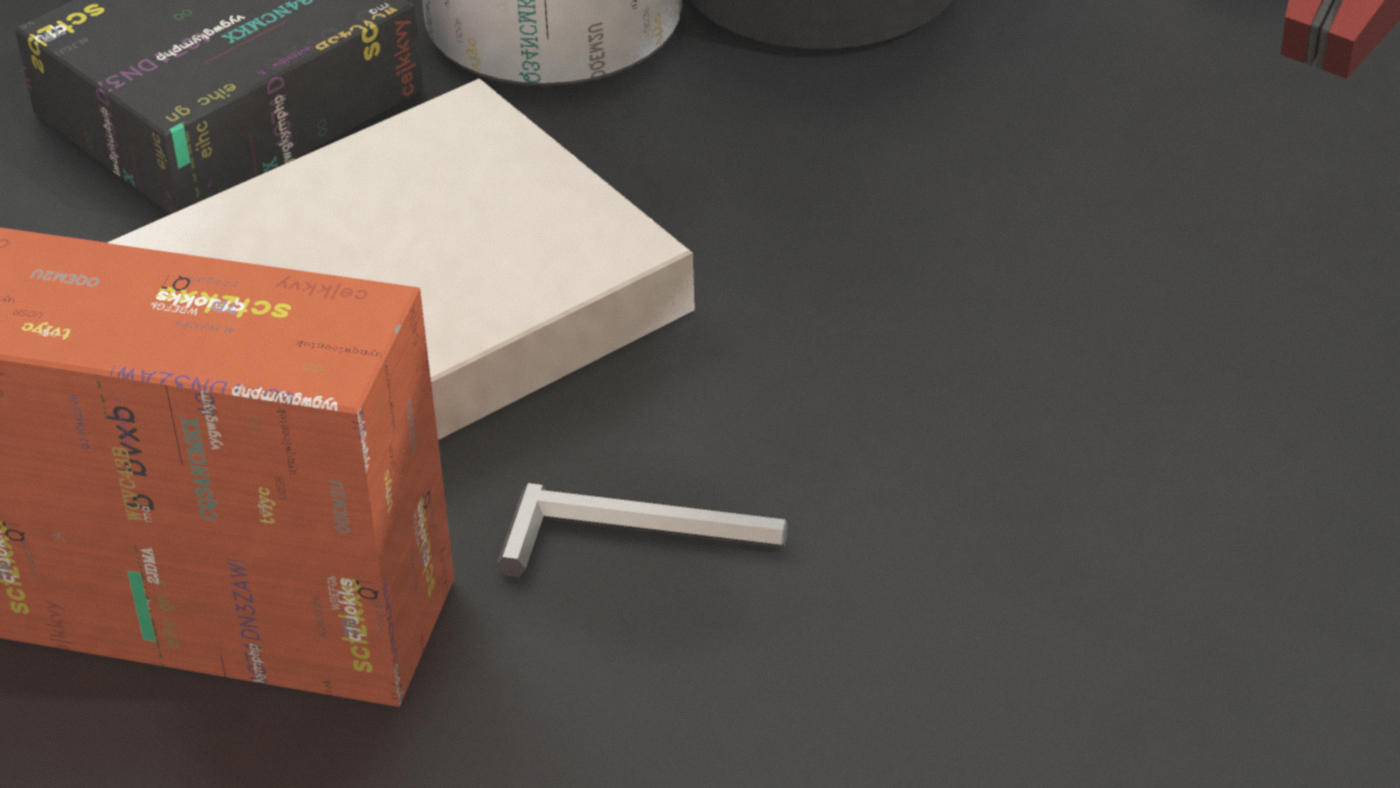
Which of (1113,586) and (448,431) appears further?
(448,431)

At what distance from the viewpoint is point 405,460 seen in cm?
57.4

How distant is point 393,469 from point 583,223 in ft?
0.460

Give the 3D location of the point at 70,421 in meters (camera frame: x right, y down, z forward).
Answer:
(-0.129, 0.006, 0.560)

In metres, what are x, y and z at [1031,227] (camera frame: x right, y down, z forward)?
(0.087, -0.044, 0.717)

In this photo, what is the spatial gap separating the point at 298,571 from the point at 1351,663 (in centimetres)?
23.0

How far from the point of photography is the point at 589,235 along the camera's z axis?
68.6 centimetres

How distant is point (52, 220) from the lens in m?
0.728

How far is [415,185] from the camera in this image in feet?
2.306

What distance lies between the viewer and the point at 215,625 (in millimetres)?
593

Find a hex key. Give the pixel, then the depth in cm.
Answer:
(629, 519), 63.3 cm

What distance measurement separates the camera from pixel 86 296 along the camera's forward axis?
22.29 inches

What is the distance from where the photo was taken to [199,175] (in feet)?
2.369

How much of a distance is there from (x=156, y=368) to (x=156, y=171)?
184mm

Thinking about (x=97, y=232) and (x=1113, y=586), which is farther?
(x=97, y=232)

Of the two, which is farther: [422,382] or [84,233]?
[84,233]

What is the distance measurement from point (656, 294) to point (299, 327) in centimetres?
14.3

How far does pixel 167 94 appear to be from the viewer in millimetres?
719
